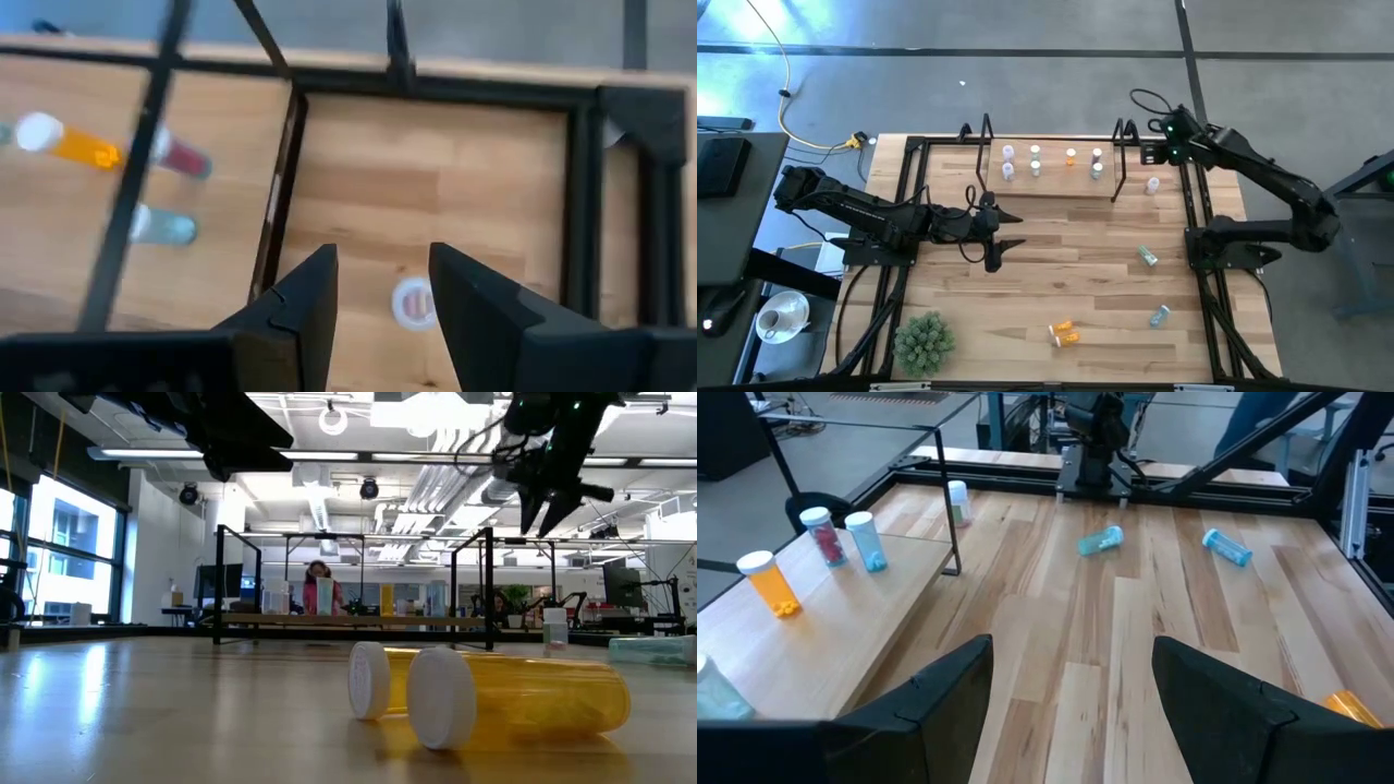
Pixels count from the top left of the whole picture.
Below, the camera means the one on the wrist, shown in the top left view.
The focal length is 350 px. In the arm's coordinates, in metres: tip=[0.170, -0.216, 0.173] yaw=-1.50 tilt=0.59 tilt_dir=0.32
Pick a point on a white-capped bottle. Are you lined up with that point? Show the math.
White-capped bottle: pixel (414, 303)
Spot straight below the gripper: (405, 266)
Offset right in the picture ≈ 0.007 m
Offset up in the picture ≈ -0.030 m
Picture right, in the arm's axes = (cos(yaw), sin(yaw)) = (cos(-1.50), sin(-1.50)) = (0.071, -0.997)
Picture up, in the arm's axes = (-sin(yaw), cos(yaw)) = (0.997, 0.071)
Move = offset right * picture right + offset up * picture up = 0.007 * (0.071, -0.997) + (-0.030) * (0.997, 0.071) = (-0.029, -0.009) m
New position = tip + move = (0.170, -0.216) + (-0.029, -0.009) = (0.141, -0.225) m
Length of the move = sqrt((-0.029)^2 + (-0.009)^2) = 0.030 m
Lined up (within 0.02 m)? 0.030 >= 0.02, so no
